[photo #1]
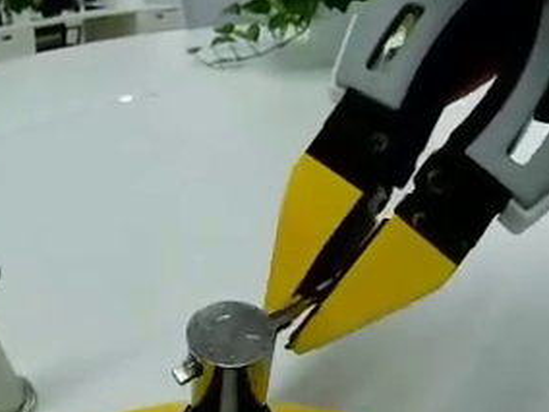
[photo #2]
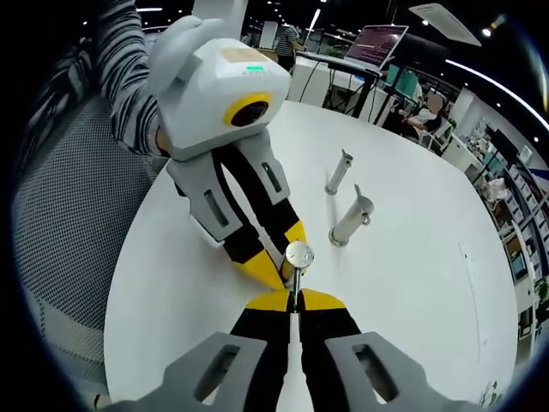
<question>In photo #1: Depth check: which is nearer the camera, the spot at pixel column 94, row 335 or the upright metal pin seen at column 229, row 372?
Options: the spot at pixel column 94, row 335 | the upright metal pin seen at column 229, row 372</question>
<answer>the upright metal pin seen at column 229, row 372</answer>
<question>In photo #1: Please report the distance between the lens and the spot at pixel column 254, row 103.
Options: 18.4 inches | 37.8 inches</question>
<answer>18.4 inches</answer>
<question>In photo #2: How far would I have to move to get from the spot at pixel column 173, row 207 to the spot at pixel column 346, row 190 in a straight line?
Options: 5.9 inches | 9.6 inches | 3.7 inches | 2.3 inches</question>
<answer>9.6 inches</answer>
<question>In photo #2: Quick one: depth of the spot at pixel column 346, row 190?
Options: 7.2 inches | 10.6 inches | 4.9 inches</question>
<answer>10.6 inches</answer>
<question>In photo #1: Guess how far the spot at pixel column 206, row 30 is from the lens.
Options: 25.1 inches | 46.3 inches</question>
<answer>46.3 inches</answer>
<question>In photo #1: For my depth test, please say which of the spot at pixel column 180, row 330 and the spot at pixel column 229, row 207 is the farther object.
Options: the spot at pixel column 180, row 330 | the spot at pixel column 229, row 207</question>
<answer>the spot at pixel column 229, row 207</answer>
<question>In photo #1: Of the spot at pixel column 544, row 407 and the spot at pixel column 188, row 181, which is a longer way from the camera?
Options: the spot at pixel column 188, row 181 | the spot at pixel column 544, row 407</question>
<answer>the spot at pixel column 188, row 181</answer>
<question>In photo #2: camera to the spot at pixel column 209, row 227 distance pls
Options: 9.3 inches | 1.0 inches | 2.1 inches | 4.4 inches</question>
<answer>4.4 inches</answer>
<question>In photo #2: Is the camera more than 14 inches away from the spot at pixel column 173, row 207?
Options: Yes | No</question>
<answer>No</answer>
